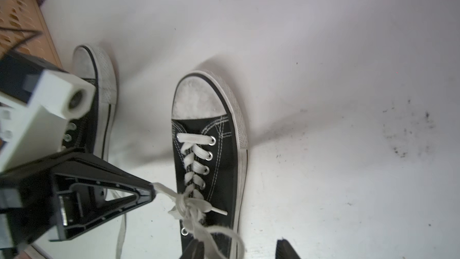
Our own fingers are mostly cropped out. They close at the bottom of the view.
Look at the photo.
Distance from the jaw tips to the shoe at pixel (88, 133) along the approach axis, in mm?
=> 181 mm.
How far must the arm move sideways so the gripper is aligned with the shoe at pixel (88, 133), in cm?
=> Left 22.6 cm.
